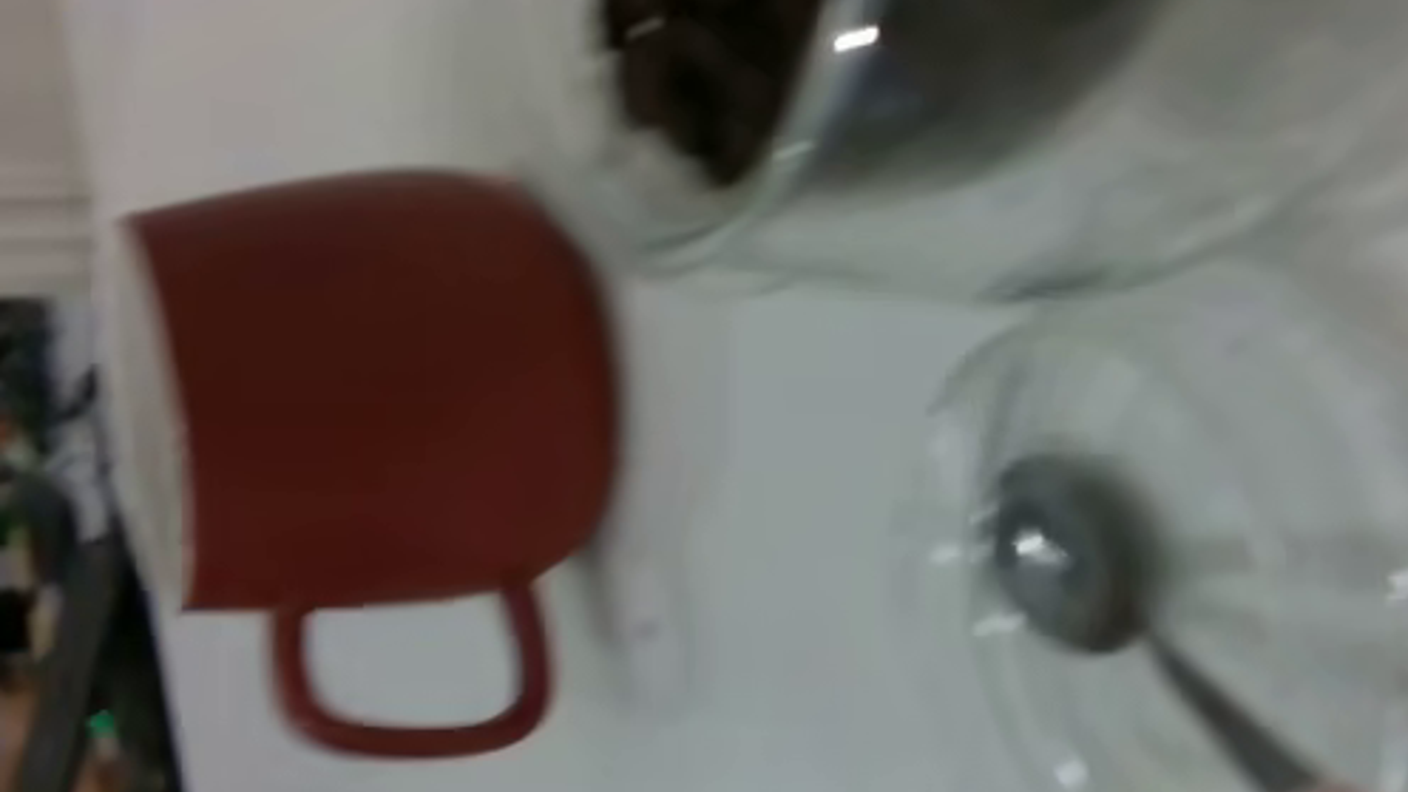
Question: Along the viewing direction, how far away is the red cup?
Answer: 33.2 centimetres

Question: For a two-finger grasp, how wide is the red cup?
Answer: 11.0 centimetres

